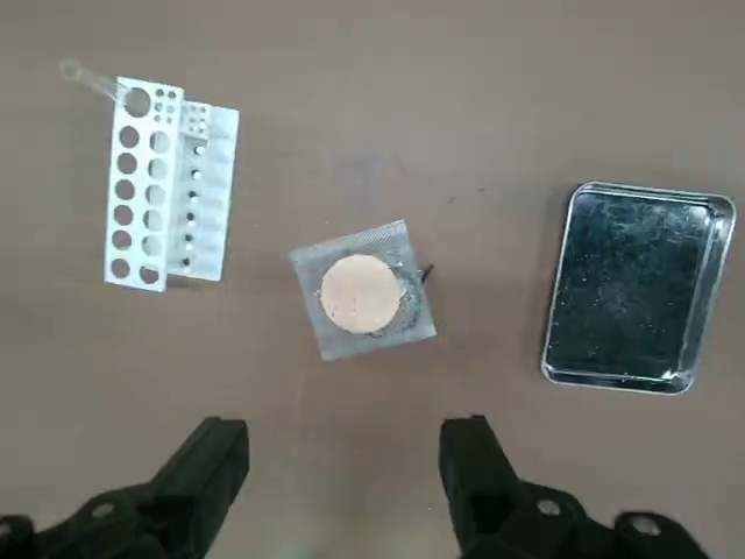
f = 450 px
<question>Give me the direct distance from the shiny metal tray at pixel (x=645, y=249) to the tan disc at pixel (x=361, y=290). Give it in centimetres.</question>
<answer>38.2 cm</answer>
<question>Is the shiny metal tray small enough across to fit a 9.6 cm opening?</question>
<answer>no</answer>
<question>Quick check: width of the tan disc in centimetres?</question>
<answer>8.2 cm</answer>
<question>Which object, the tan disc or the shiny metal tray, has more distance to the camera?</question>
<answer>the shiny metal tray</answer>
